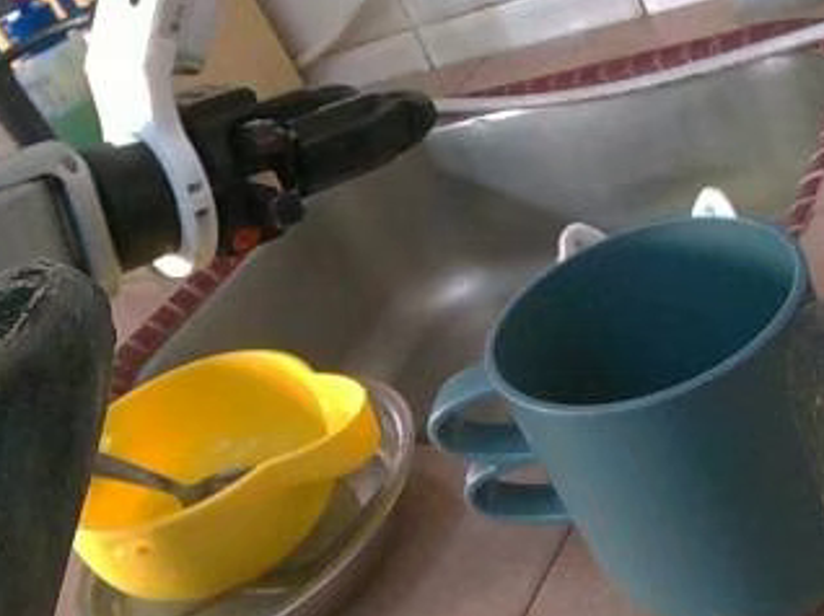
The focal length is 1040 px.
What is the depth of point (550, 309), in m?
0.30
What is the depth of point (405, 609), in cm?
35.3
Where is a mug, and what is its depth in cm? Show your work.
Location: (636, 363)
Edges: (606, 242), (647, 608)
Size in pixels = √((647 - 606)² + (608 - 242)²) = 368 px
Real size ≈ 10.2 cm
Depth = focal length × real size / size in pixels = 1040 × 10.2 / 368 = 28.8 cm
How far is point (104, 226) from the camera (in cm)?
35.6
